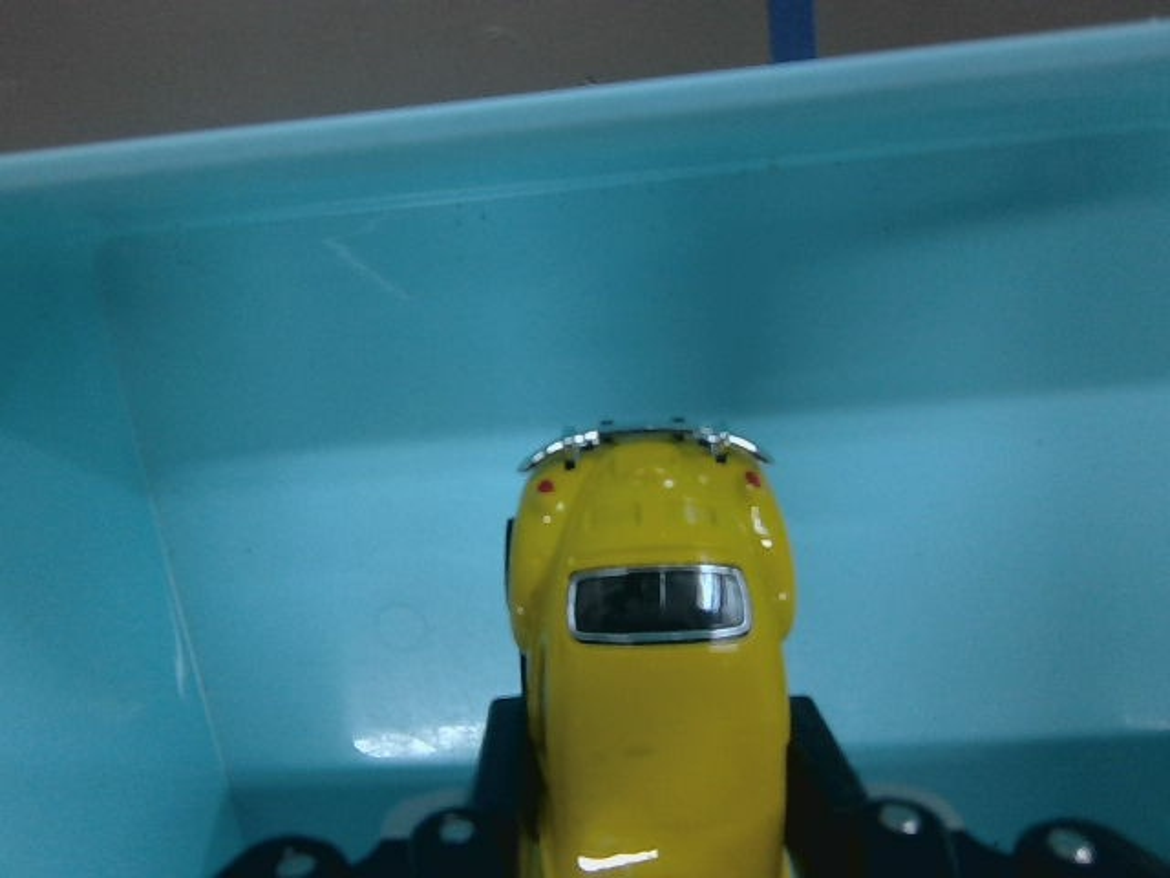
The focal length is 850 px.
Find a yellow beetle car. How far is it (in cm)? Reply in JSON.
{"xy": [651, 589], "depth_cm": 12.5}
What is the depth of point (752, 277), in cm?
20.1
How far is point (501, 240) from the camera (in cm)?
20.2
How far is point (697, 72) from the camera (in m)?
0.191
